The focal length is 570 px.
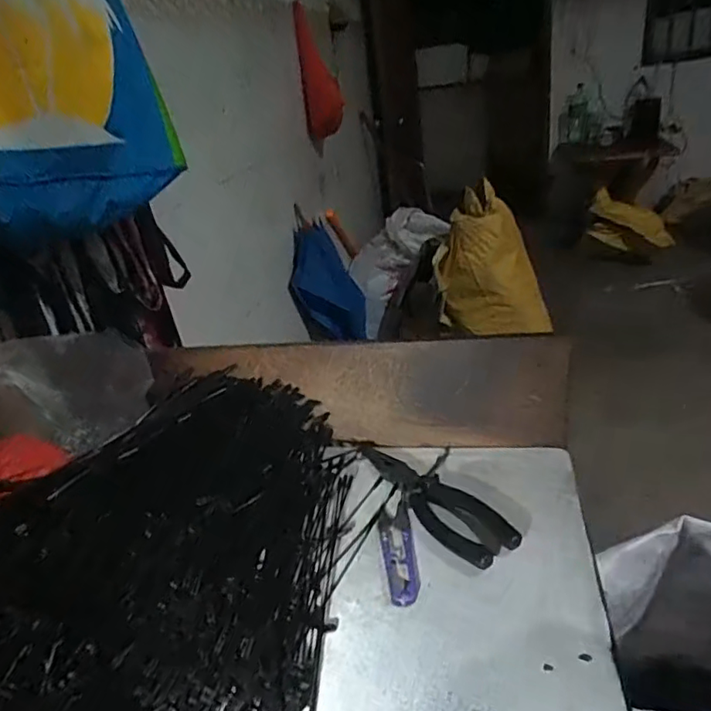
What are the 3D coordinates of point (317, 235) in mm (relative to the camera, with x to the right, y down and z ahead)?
(-113, -354, 1671)

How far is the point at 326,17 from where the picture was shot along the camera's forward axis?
2.220 meters

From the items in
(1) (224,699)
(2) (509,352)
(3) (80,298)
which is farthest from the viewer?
(3) (80,298)

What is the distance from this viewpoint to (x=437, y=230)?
240.6cm

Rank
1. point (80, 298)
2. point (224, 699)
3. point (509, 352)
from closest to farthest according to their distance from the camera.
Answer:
point (224, 699) → point (509, 352) → point (80, 298)

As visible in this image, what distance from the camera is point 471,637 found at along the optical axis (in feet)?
1.193

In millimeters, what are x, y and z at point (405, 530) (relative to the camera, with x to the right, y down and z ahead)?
(39, 138, 449)

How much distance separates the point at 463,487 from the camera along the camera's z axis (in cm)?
48.1

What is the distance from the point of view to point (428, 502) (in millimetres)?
469

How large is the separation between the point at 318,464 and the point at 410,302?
5.360ft

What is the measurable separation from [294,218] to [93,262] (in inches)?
38.77

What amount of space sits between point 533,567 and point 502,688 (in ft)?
0.305

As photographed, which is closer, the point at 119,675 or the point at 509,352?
the point at 119,675

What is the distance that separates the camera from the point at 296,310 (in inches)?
67.00

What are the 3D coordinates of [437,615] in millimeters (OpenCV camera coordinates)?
(55, 176, 384)

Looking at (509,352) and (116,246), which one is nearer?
(509,352)

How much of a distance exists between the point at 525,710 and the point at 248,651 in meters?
0.165

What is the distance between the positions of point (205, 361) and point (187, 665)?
0.926 ft

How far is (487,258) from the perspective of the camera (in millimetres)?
1876

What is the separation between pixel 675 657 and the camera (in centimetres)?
79.5

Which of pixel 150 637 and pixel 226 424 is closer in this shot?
pixel 150 637

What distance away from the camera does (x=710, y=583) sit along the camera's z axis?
25.76 inches
